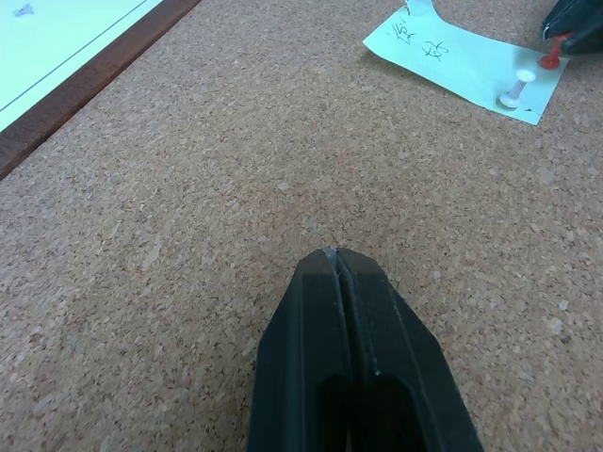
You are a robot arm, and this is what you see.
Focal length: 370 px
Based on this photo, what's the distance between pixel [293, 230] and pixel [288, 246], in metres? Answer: 0.006 metres
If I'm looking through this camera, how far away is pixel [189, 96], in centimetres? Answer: 15.3 centimetres
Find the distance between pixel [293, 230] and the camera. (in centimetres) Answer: 11.3 centimetres
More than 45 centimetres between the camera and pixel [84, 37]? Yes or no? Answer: No
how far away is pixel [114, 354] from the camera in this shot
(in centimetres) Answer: 9.4 centimetres
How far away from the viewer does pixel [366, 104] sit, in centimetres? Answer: 14.5 centimetres
